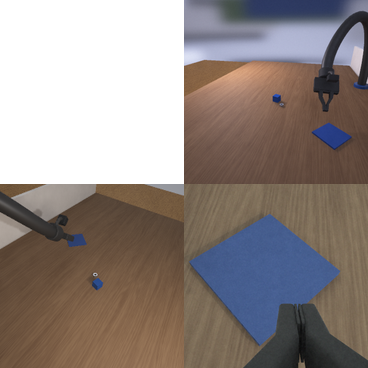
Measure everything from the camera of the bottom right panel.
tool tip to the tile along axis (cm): 8
